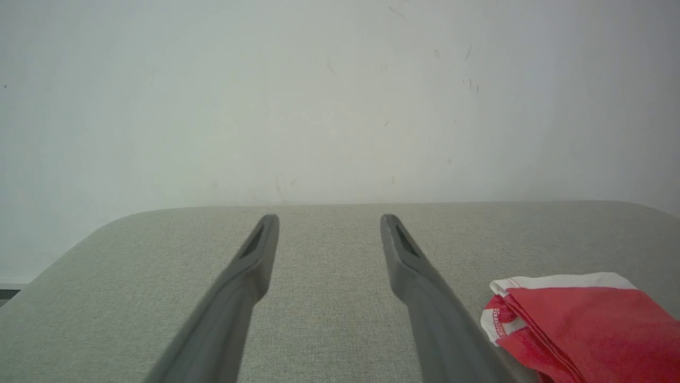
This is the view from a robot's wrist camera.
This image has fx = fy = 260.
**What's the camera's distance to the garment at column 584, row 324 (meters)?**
0.187

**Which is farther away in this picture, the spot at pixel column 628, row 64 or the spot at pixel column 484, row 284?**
spot at pixel column 628, row 64

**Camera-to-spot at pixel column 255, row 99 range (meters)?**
0.522

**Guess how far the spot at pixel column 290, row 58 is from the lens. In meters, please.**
0.495

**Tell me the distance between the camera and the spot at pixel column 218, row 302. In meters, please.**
0.068

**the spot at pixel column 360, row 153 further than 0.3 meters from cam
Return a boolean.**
true

